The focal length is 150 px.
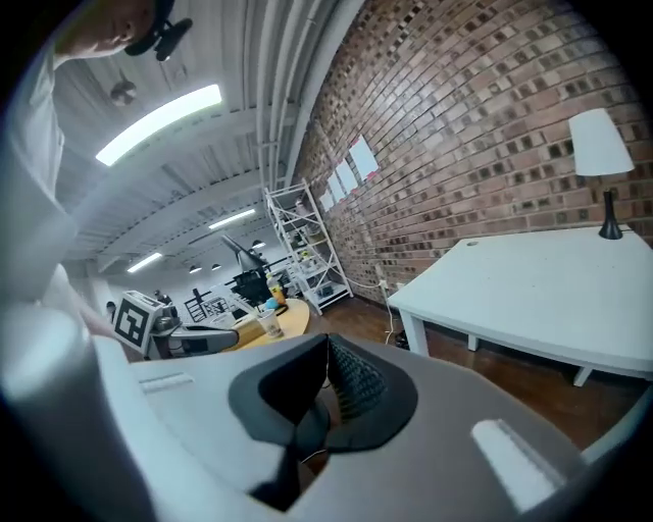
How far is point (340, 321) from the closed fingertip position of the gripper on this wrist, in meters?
1.959

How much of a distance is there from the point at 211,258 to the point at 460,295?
212.92 inches

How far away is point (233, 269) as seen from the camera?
4.270 metres

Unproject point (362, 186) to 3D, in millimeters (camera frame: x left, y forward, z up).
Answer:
(-296, 1227, 635)

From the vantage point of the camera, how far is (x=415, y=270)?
1085 mm

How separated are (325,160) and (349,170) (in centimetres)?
43.9

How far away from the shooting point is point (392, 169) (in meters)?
0.897

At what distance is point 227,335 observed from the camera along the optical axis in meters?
0.200

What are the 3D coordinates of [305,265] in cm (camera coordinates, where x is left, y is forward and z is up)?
(36.6, 248.7, -8.9)

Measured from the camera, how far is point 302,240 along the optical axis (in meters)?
2.379

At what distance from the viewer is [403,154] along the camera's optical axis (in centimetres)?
76.6

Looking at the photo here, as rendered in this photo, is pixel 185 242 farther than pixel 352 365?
Yes

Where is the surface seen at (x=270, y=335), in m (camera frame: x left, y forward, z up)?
(0.224, 0.548, -0.297)

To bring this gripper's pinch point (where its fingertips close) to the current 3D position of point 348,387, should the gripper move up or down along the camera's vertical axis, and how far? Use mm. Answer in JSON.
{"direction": "down", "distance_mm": 25}

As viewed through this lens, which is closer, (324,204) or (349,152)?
(349,152)

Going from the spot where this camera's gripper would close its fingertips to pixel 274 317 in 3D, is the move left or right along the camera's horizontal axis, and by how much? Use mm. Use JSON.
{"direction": "left", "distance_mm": 200}

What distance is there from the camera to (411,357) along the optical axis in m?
0.068

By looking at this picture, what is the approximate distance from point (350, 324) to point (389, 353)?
72.96 inches

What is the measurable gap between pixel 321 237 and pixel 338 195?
32.76 inches

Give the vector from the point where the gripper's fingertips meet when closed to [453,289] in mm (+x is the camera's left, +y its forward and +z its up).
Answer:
(-366, 260, -30)

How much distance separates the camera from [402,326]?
4.387 feet

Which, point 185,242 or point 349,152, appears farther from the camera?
point 185,242

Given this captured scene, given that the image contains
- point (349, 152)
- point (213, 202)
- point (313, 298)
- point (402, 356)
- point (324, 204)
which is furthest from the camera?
point (213, 202)

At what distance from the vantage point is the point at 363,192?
125.3cm

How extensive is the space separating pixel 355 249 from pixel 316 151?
1.267 m

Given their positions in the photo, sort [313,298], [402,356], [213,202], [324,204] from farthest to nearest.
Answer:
[213,202], [313,298], [324,204], [402,356]

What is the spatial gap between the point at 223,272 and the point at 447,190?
5.244 m
